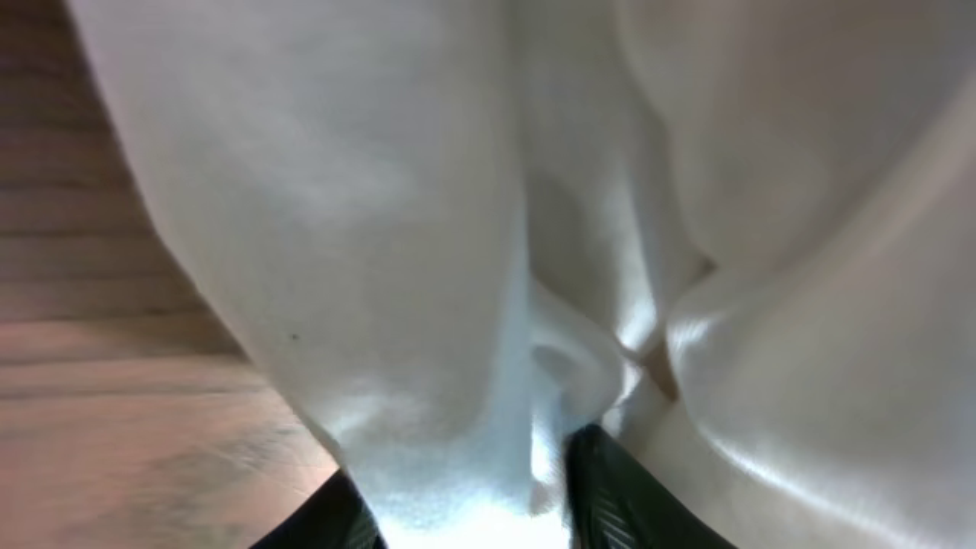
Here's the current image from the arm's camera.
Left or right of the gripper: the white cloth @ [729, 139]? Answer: right
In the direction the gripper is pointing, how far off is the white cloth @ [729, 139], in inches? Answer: 0.4 in
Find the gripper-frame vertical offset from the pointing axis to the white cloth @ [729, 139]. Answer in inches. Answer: up: 2.3 in
